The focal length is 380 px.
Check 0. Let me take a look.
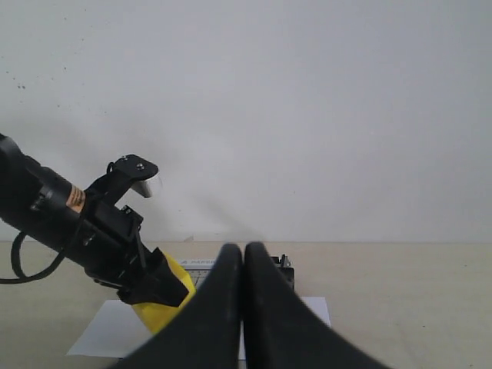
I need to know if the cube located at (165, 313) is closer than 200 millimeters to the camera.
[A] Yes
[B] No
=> B
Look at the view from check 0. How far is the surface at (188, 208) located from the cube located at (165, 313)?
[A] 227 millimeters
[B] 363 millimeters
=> B
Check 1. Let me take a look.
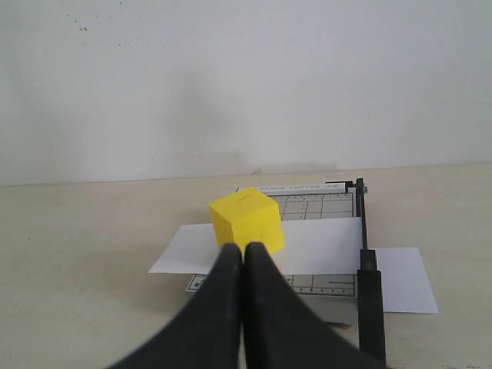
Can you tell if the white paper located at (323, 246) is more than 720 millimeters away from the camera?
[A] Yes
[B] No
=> B
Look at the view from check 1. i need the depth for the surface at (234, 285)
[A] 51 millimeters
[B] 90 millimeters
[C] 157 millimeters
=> B
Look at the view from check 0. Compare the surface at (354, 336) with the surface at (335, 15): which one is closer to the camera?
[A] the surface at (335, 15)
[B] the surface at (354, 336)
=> B
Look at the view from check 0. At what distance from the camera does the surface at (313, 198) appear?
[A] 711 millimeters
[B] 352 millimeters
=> A
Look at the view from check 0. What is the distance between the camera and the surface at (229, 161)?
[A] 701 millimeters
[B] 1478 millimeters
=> A
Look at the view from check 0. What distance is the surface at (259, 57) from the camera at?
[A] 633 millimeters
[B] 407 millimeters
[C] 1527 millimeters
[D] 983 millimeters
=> A
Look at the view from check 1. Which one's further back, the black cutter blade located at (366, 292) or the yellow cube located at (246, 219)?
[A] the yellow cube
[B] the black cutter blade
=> A
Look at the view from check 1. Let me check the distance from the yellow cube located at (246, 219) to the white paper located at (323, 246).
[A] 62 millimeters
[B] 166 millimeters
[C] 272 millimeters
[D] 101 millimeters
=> D
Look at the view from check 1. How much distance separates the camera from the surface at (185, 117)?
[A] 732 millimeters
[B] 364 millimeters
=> A
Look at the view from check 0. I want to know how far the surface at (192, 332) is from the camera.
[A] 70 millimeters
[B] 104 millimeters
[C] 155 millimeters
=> A
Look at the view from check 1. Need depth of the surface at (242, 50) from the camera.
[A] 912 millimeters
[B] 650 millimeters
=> B
